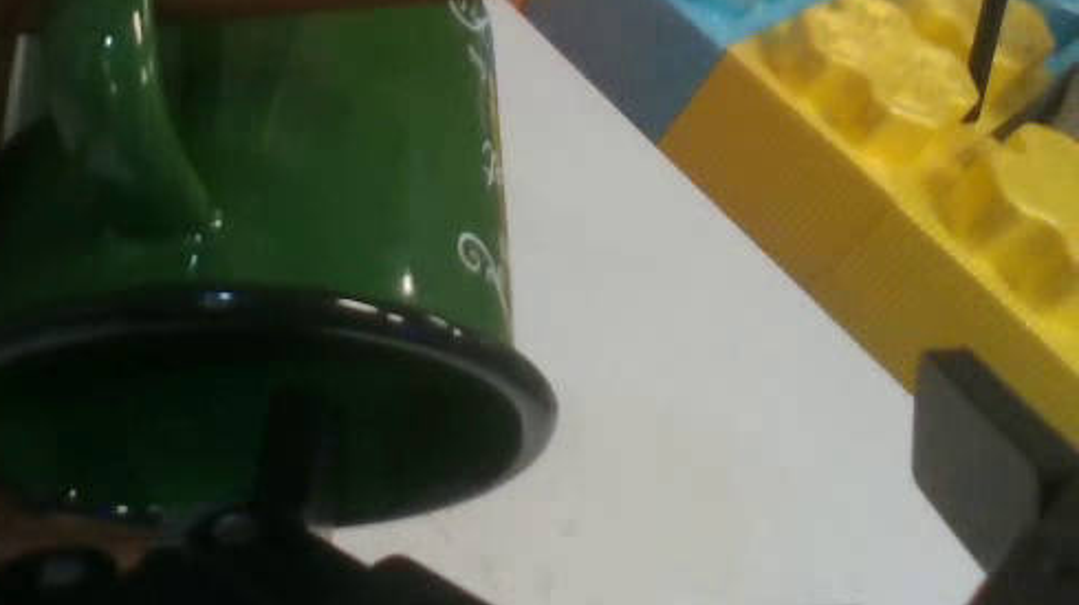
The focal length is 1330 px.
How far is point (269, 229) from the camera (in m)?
0.164
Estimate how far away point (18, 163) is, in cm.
18.1
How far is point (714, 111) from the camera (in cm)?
90.5
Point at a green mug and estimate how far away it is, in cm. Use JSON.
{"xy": [245, 212], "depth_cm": 16.5}
